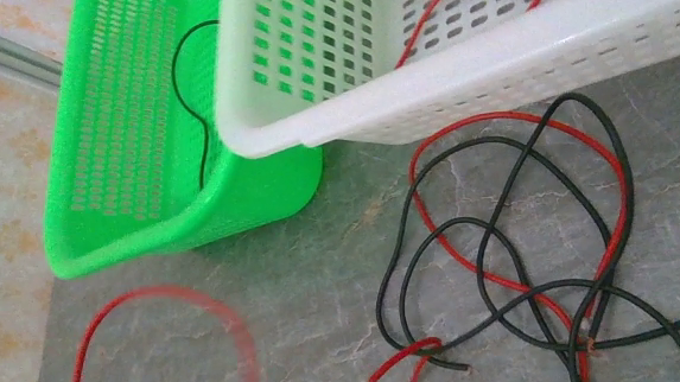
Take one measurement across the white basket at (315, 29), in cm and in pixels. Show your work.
Real span ≈ 21.1 cm
Opposite edges: (218, 57), (671, 57)
Apparent span = 671 - 218 = 453 px
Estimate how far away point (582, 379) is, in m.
0.20
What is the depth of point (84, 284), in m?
0.55
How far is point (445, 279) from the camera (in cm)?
25.5
